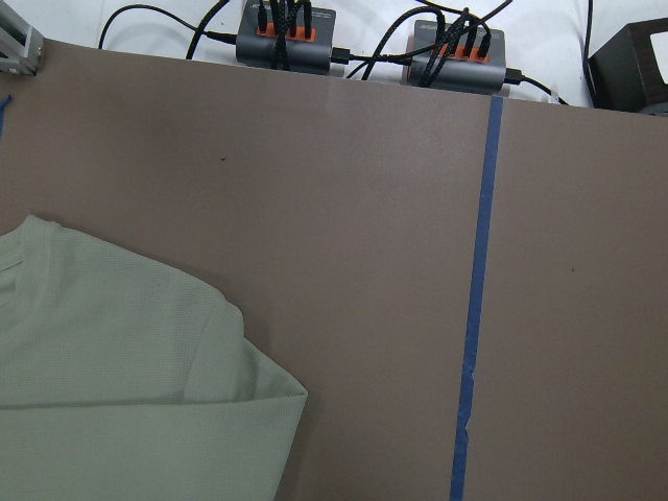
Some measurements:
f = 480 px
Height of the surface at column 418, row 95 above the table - 0.000 metres
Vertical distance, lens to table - 0.383 metres
